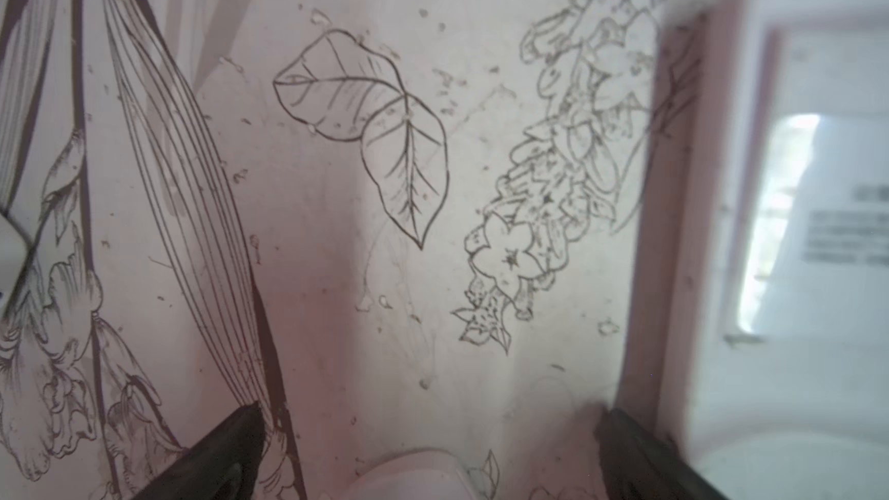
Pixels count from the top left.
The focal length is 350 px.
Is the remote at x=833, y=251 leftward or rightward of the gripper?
Right.
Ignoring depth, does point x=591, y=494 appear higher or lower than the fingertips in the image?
Lower.
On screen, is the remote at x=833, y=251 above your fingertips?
Yes.
